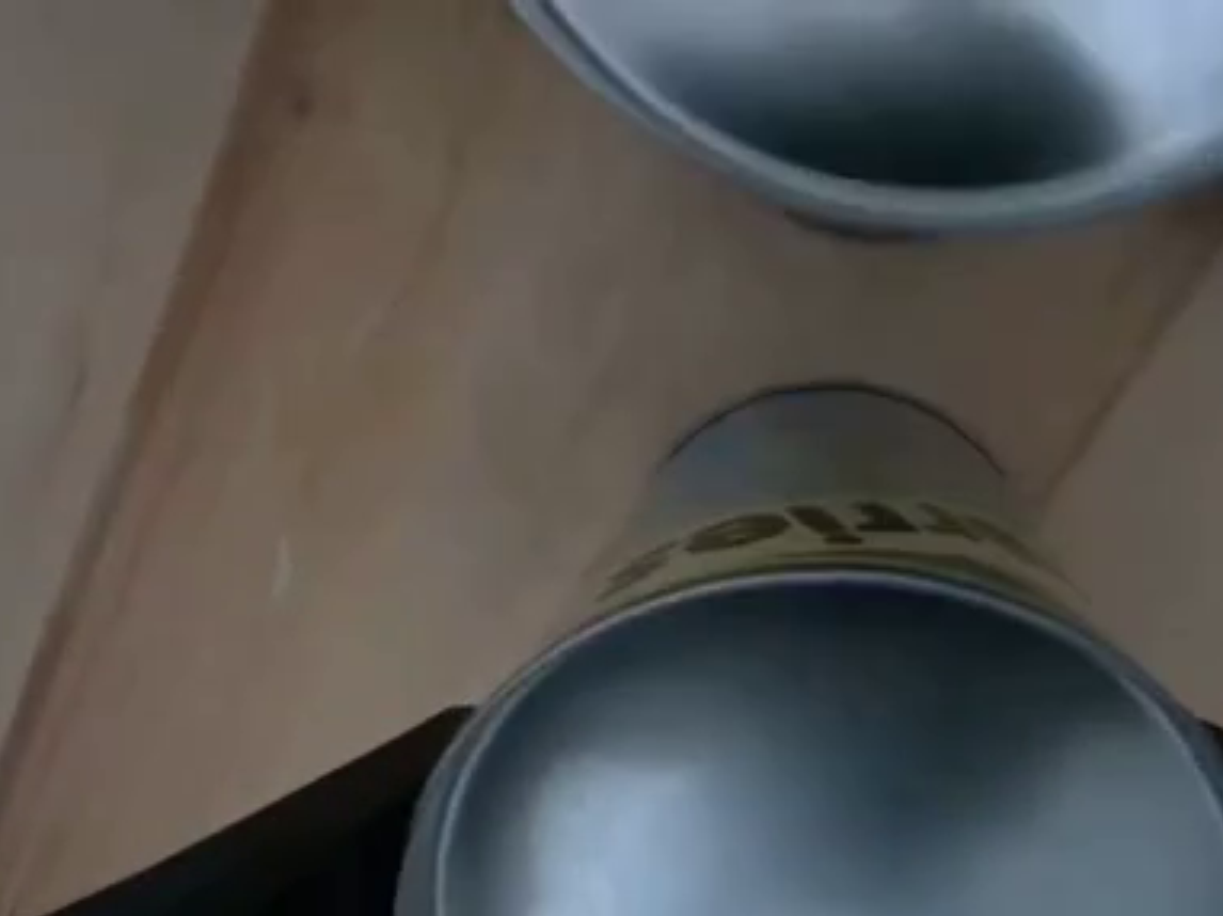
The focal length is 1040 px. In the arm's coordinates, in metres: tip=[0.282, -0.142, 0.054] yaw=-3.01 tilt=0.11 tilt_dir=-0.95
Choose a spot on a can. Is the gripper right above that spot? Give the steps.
Can: at (843, 898)
Where the gripper would land: (836, 766)
Offset right in the image ≈ 0.000 m
Offset up in the image ≈ 0.004 m
Image right, in the arm's axes = (cos(yaw), sin(yaw)) = (cos(-3.01), sin(-3.01)) = (-0.991, -0.131)
Image up, in the arm's axes = (-sin(yaw), cos(yaw)) = (0.131, -0.991)
Move = offset right · image right + offset up · image up = 0.000 · (-0.991, -0.131) + 0.004 · (0.131, -0.991) = (0.001, -0.004) m
Goal = tip + move = (0.282, -0.142) + (0.001, -0.004) = (0.283, -0.146) m
Distance to move = √(0.001² + (-0.004)²) = 0.004 m
Lined up (within 0.02 m)? 0.004 < 0.02, so yes
